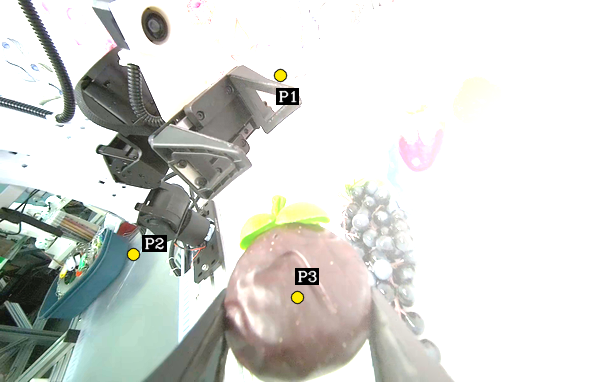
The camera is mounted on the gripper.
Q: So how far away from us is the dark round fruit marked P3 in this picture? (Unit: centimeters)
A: approx. 7.0 cm
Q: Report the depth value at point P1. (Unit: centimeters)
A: approx. 69.1 cm
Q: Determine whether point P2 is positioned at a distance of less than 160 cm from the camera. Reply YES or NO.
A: YES
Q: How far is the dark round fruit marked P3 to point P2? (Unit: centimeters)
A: approx. 80.4 cm
